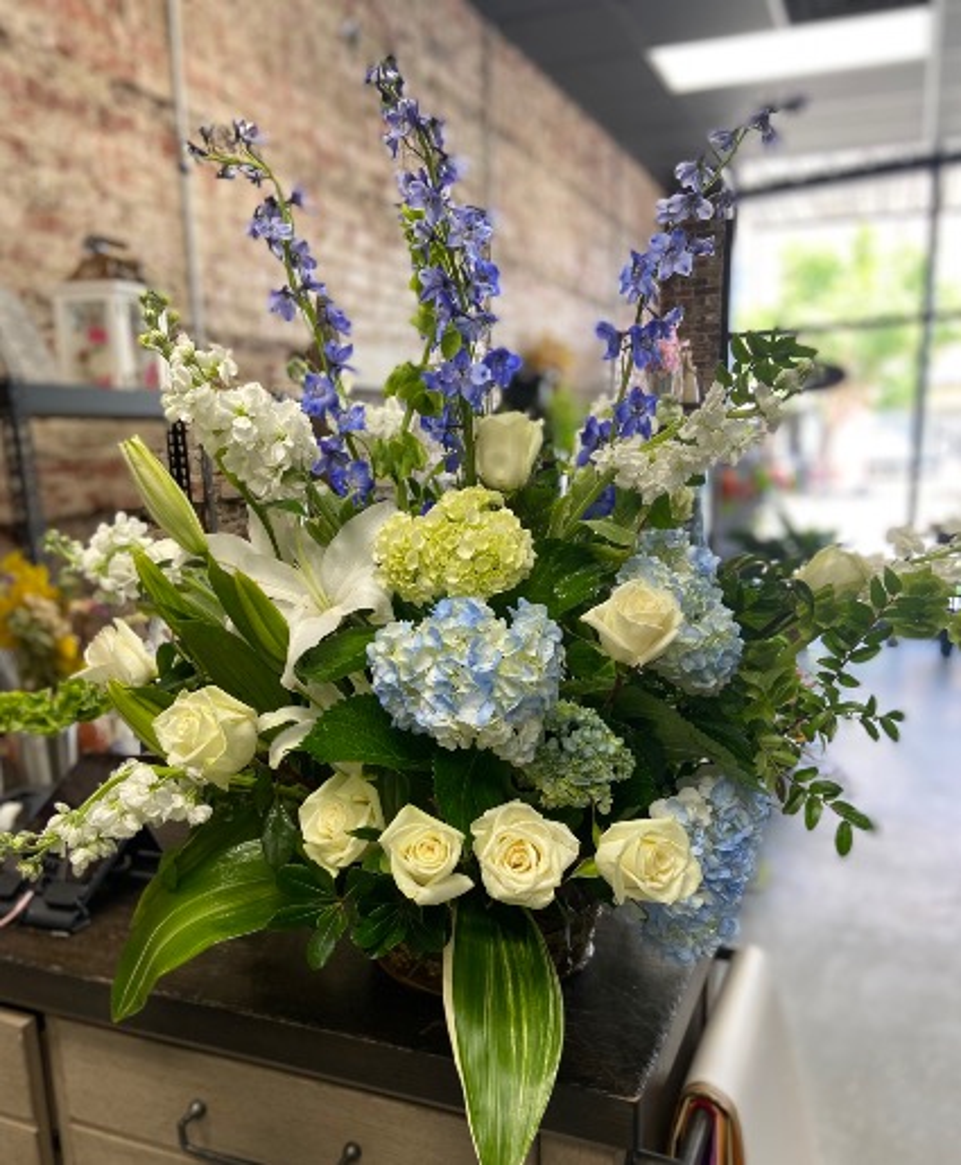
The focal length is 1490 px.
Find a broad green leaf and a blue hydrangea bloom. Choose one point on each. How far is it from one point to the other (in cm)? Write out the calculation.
Broad green leaf: at (193, 915), depth ~ 133.1 cm
Blue hydrangea bloom: at (471, 675), depth ~ 117.7 cm
Gap in the image plane ~ 33.5 cm
Depth gap = 133.1 - 117.7 = 15.4 cm
Straight-line distance = sqrt(gap in the image plane**2 + depth gap**2) = sqrt(33.5**2 + 15.4**2) = 36.9 cm
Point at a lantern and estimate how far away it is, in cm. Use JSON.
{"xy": [105, 322], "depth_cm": 258.6}
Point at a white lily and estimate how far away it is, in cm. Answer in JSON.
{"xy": [315, 580], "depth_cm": 134.4}
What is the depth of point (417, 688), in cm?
119.4
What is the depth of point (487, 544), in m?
1.225
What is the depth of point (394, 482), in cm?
139.8
